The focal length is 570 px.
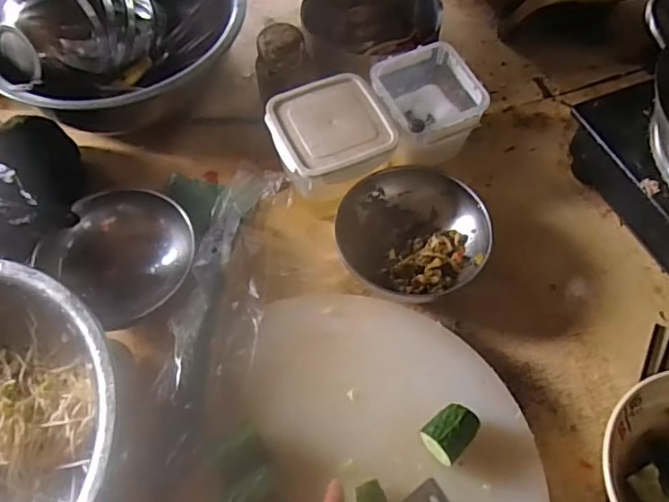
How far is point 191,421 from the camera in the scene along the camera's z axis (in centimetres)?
50.6

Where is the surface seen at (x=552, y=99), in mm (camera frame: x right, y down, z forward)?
(321, -224, 833)

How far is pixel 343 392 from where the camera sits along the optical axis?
1.842 ft

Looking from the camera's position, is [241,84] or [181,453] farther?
[241,84]

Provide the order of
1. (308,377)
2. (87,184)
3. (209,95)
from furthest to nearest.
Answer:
1. (209,95)
2. (87,184)
3. (308,377)

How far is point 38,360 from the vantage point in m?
0.614

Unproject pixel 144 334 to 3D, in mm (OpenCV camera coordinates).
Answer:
(-217, 96, 649)

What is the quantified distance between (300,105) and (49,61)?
1.084 feet

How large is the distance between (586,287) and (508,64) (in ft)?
1.288

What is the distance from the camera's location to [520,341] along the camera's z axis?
64.7cm

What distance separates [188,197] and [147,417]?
0.305 m

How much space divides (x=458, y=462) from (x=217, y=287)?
291mm

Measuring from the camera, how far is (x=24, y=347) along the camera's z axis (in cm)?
62.4

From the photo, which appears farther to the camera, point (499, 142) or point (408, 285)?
point (499, 142)

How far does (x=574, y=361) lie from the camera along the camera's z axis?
62.3cm

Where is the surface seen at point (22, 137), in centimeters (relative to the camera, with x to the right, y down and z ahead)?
(-36.2, -13.2, 65.8)

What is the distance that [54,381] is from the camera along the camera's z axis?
0.592 meters

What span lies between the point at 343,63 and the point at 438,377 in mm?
466

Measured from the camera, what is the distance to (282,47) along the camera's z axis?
73.7cm

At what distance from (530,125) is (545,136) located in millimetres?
28

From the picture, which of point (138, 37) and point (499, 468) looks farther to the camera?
point (138, 37)

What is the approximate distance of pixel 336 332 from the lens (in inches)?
23.43

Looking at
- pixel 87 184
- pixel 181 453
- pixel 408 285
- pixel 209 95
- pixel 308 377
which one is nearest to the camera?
pixel 181 453
